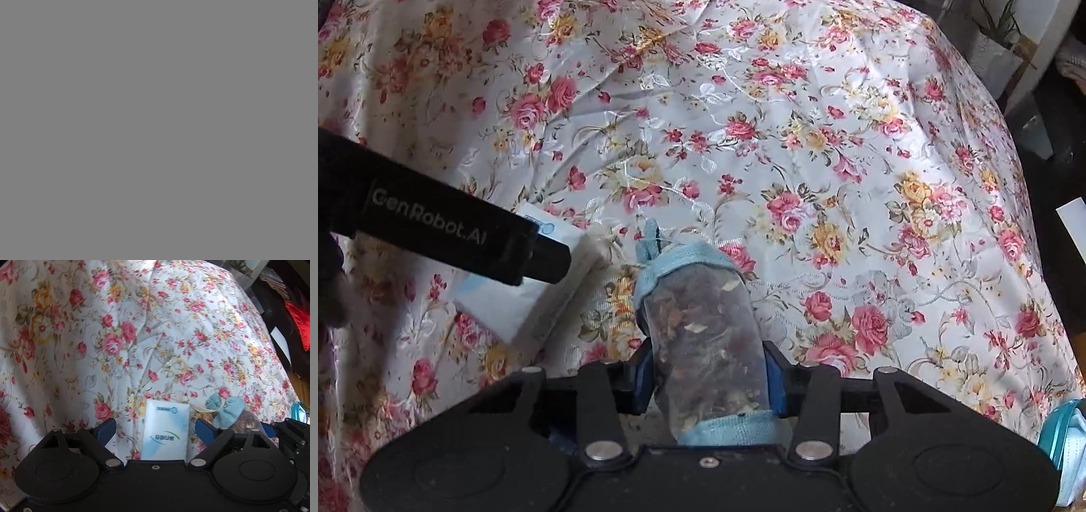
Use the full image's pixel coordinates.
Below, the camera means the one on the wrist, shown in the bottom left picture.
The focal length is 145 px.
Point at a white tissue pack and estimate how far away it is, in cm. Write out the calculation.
Location: (165, 433)
Edge pixels: (143, 429), (188, 434)
Size in the image = √((188 − 143)² + (434 − 429)²) = 45 px
Real size ≈ 4.8 cm
Distance = focal length × real size / size in the image = 145 × 4.8 / 45 = 15.5 cm
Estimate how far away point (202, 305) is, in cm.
26.6
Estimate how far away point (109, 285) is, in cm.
14.4
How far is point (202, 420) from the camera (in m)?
0.120
